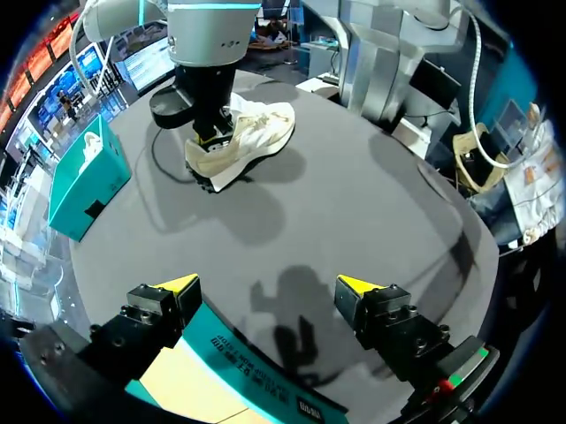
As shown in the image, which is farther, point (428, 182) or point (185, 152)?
point (428, 182)

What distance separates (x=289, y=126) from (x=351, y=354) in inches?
19.19

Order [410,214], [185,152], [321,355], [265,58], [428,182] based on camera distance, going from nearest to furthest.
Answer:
1. [321,355]
2. [185,152]
3. [410,214]
4. [428,182]
5. [265,58]

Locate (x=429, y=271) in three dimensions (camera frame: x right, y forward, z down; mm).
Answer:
(323, 278, 129)

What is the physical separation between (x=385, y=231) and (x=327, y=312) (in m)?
0.19

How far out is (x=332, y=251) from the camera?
1.037 ft

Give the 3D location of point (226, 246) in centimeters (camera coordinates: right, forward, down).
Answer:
(-8.8, 32.8, 6.6)

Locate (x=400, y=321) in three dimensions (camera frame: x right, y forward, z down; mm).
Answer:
(55, 58, 49)

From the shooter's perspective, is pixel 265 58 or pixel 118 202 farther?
pixel 265 58

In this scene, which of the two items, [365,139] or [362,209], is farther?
[365,139]

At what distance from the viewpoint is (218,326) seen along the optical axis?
256 mm

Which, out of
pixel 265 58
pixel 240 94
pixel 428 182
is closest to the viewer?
pixel 428 182

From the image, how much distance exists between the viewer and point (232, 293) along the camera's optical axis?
0.956 feet

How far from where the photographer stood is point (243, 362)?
8.72 inches

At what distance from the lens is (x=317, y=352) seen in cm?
23.9

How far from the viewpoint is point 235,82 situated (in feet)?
1.96

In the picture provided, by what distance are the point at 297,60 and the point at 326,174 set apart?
2.82 metres

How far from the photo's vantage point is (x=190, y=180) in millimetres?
397

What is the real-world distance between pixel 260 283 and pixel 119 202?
1.444 ft

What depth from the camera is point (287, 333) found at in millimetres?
258

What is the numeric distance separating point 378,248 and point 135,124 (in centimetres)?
91.3

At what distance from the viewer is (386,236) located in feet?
1.05

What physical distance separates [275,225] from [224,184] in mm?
138
